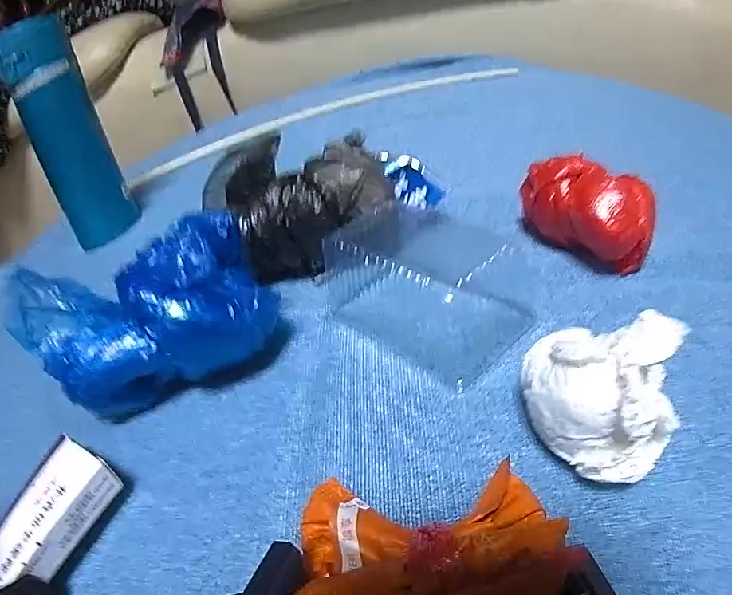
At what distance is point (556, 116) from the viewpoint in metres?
0.42

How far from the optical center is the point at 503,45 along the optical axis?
2.051 ft

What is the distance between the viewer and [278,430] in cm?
17.7

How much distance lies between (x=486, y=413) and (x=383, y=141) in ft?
1.01

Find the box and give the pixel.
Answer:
(48, 510)

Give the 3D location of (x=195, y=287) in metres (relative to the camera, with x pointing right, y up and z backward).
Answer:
(-0.065, 0.006, -0.180)

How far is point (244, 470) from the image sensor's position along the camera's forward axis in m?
0.17

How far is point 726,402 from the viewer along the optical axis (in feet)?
0.47

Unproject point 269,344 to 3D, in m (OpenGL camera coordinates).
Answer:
(-0.044, -0.020, -0.220)

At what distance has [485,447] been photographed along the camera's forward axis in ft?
0.50

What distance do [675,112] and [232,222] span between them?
46.7cm

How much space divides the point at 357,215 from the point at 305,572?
156 mm

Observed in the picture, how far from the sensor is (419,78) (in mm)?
599

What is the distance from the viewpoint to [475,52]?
64.1cm

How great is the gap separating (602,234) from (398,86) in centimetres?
45.6

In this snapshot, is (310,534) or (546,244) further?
(546,244)

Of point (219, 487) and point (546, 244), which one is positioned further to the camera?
point (546, 244)

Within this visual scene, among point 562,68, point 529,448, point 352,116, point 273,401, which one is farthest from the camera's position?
point 562,68
